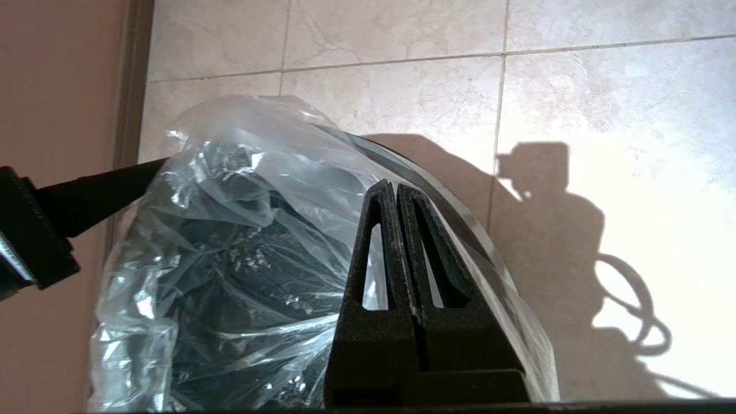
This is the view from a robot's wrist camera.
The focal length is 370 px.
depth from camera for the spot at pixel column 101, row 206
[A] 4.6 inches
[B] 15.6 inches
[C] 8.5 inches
[C]
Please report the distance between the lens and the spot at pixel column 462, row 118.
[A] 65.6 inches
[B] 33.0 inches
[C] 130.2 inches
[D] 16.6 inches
[D]
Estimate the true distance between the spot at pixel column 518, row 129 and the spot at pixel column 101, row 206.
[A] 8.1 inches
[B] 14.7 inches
[B]
